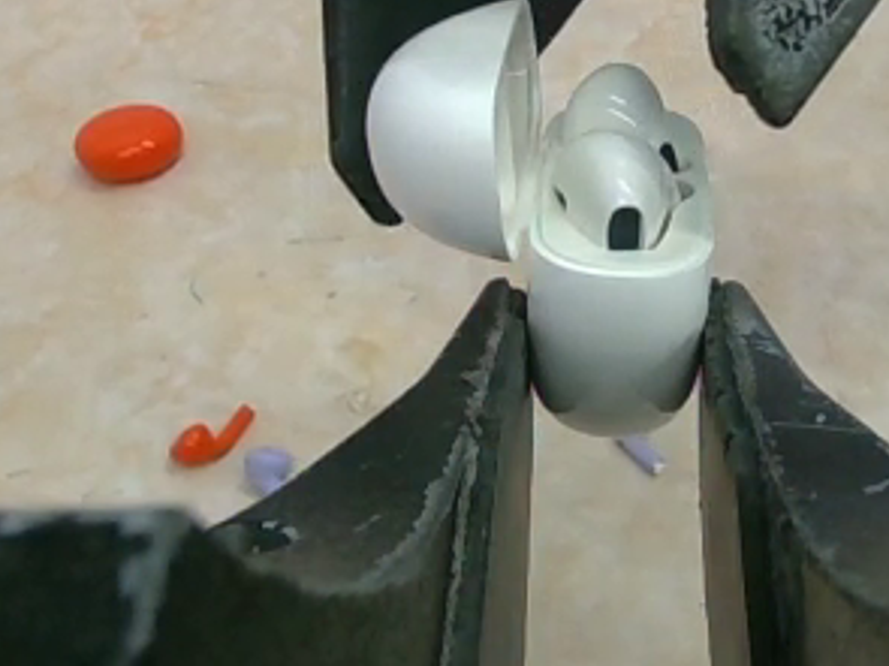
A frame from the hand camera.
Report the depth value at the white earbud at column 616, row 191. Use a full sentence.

The depth of the white earbud at column 616, row 191 is 12.2 cm.

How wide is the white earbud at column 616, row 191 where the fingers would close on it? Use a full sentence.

The span of the white earbud at column 616, row 191 from edge to edge is 1.4 cm.

